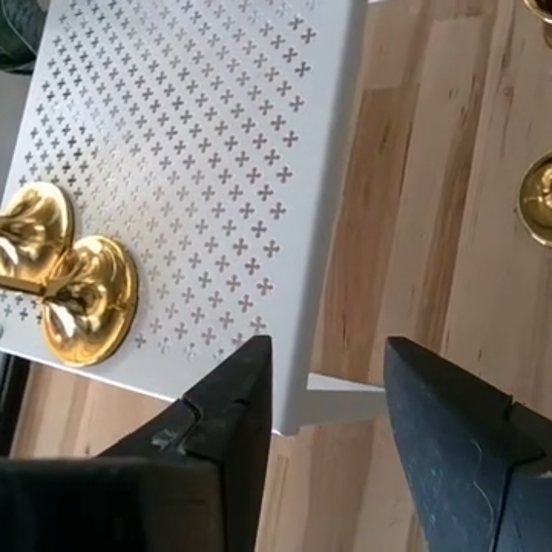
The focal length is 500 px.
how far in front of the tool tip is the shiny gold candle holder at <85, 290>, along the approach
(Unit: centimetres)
About 13.2 centimetres, forward only.
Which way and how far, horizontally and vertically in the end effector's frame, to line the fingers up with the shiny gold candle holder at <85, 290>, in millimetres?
Move the gripper 107 millimetres to the left and 33 millimetres down.
